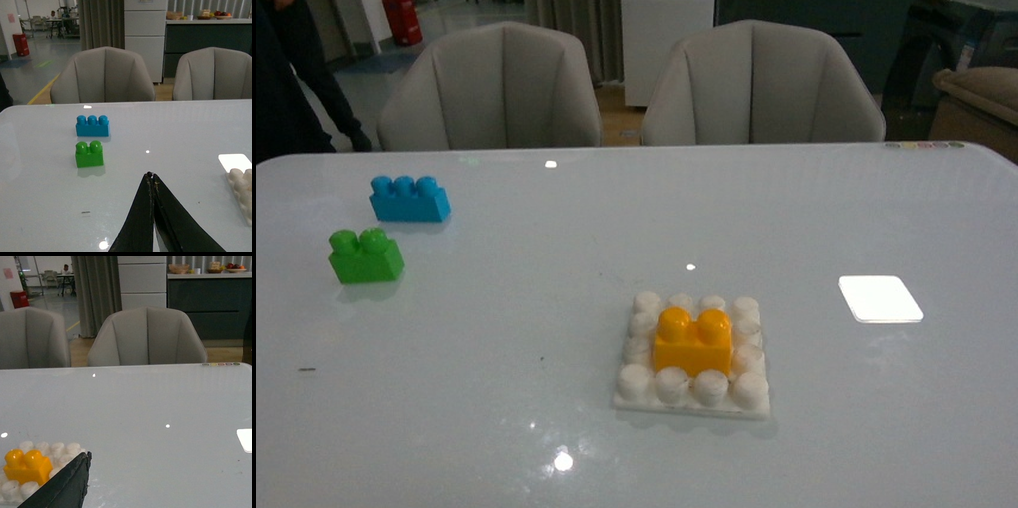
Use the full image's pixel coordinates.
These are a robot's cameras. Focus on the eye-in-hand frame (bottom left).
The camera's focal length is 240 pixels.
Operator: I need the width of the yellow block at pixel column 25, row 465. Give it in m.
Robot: 0.050
